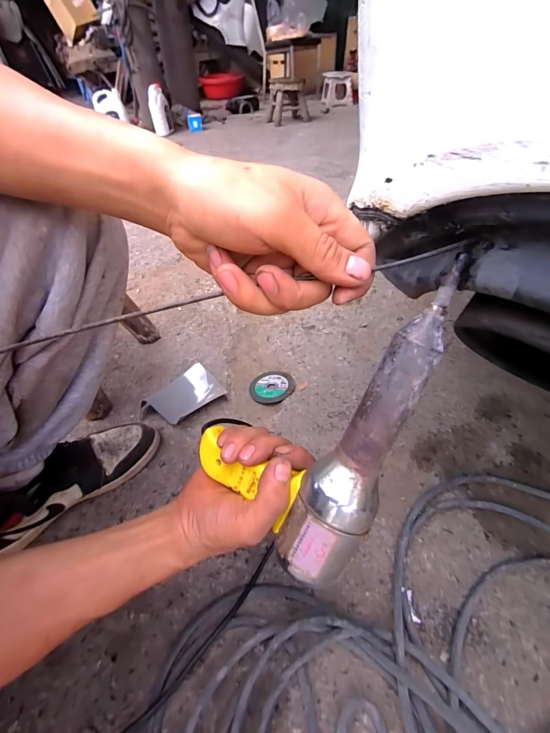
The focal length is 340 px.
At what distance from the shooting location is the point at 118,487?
51.2 centimetres

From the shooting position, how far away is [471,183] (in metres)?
0.162

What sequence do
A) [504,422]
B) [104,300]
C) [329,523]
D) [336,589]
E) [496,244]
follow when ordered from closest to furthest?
[496,244] < [329,523] < [104,300] < [336,589] < [504,422]

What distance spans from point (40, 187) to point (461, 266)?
27.2 centimetres

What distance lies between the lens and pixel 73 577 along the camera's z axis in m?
0.242

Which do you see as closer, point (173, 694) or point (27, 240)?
point (27, 240)

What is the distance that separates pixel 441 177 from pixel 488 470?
1.510 ft

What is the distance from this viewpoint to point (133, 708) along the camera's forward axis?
339 mm

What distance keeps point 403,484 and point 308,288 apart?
412 millimetres

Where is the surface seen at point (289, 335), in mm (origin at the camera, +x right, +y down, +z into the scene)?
(32, -70, 749)

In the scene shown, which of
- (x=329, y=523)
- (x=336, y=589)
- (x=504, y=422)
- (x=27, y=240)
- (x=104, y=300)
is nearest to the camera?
(x=329, y=523)

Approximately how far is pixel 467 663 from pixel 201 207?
481mm

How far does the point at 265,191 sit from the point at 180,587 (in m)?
0.452

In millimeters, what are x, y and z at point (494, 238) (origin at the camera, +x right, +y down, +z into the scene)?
(129, -75, 197)

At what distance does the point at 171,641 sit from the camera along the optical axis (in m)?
0.379

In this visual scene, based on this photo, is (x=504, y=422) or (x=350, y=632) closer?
(x=350, y=632)

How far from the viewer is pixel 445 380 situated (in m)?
0.618

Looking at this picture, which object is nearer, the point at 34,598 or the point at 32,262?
the point at 34,598

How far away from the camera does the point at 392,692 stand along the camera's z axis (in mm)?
337

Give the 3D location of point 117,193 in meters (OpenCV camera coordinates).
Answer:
(-0.094, -0.103, 0.198)

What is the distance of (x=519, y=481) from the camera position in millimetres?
477

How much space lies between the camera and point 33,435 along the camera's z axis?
0.360 metres

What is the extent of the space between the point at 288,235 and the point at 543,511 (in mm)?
514
